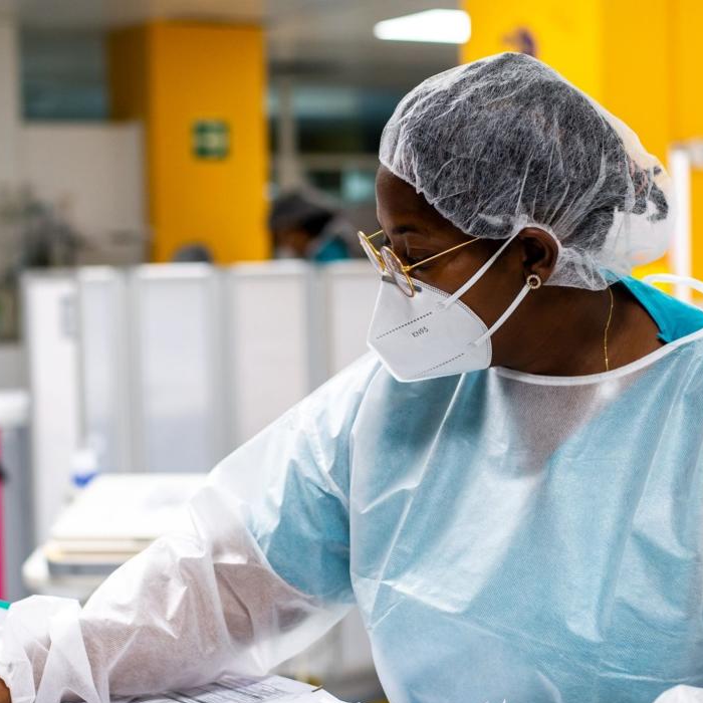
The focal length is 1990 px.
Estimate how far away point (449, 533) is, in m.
1.769
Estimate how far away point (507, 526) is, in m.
1.731
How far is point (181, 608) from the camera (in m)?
1.791
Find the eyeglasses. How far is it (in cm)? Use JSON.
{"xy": [396, 262], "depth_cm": 176.9}
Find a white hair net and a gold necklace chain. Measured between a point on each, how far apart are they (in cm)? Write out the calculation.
White hair net: pixel (532, 166), depth ≈ 171.0 cm
Gold necklace chain: pixel (608, 331), depth ≈ 175.5 cm
Gap in the image plane ≈ 15.9 cm
Depth gap = 175.5 − 171.0 = 4.5 cm
Distance = √(gap in the image plane² + depth gap²) = √(15.9² + 4.5²) = 16.5 cm
